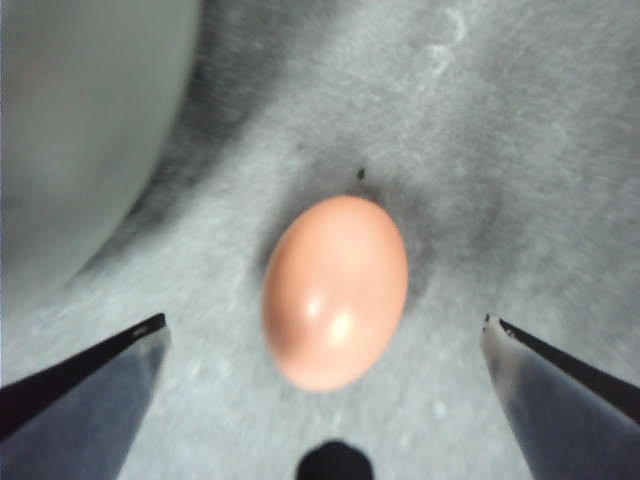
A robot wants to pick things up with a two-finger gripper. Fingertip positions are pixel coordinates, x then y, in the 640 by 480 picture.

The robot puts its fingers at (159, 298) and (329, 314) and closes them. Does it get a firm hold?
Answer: No

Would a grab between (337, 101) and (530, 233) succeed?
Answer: No

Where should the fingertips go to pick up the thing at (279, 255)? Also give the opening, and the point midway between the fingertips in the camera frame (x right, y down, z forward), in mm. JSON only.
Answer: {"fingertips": [[243, 280], [438, 294]], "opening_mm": 67, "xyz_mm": [3, 17, 154]}

